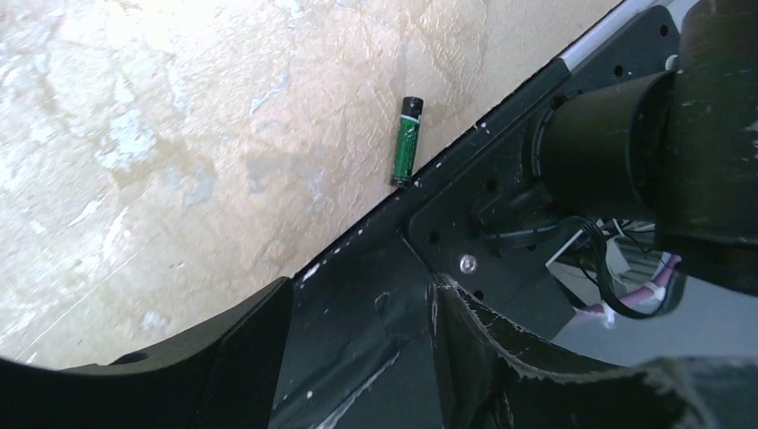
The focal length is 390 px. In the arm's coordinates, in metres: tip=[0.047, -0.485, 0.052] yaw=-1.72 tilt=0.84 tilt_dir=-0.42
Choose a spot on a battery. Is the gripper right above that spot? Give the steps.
Battery: at (408, 127)
Spot straight below the gripper: (345, 265)
Gap right in the image ≈ 0.028 m
Gap up in the image ≈ 0.065 m
Image right, in the arm's axes = (cos(yaw), sin(yaw)) = (cos(-1.72), sin(-1.72)) = (-0.149, -0.989)
Image up, in the arm's axes = (-sin(yaw), cos(yaw)) = (0.989, -0.149)
Move = gap right * image right + gap up * image up = 0.028 * (-0.149, -0.989) + 0.065 * (0.989, -0.149) = (0.060, -0.037) m
Target = tip + move = (0.047, -0.485) + (0.060, -0.037) = (0.107, -0.522) m
Distance to move = sqrt(0.060^2 + (-0.037)^2) = 0.070 m
Lined up (within 0.02 m)? 0.070 >= 0.02, so no
